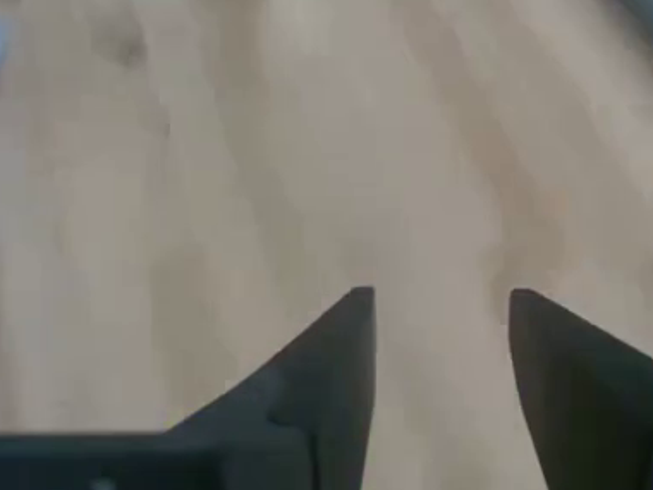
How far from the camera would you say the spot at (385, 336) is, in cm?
40.3
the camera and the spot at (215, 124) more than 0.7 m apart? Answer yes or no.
no
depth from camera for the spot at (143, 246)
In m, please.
0.439
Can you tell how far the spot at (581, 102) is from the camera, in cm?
47.0
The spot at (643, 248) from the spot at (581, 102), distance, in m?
0.143
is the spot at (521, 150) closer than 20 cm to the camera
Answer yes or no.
no
